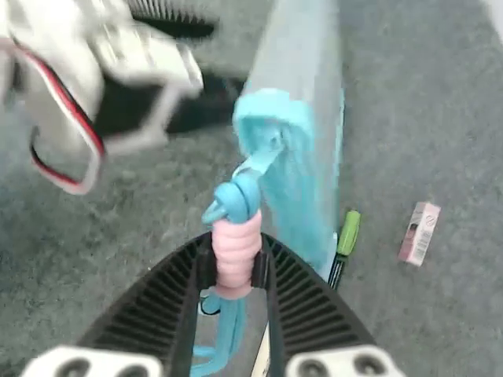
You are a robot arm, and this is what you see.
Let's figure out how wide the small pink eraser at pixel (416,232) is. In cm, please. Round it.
2 cm

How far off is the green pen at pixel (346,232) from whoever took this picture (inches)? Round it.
13 in

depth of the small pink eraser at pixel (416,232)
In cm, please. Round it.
34 cm

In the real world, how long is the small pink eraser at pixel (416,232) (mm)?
64 mm

